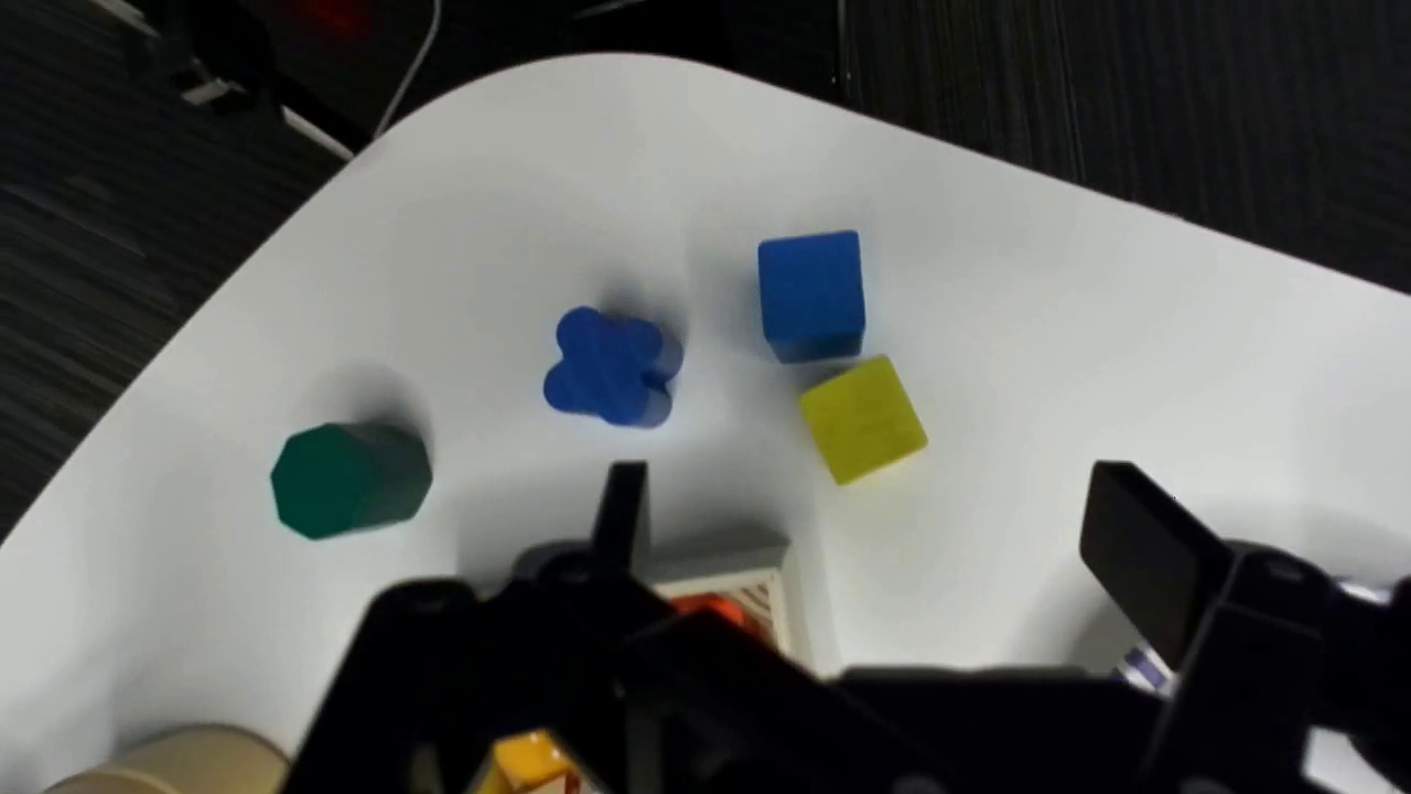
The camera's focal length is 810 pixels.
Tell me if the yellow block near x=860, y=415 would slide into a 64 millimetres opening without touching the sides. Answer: yes
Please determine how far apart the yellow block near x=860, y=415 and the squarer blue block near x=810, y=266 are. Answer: about 4.6 centimetres
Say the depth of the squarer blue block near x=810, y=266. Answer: about 23.9 centimetres
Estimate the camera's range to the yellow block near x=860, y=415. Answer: about 23.5 centimetres
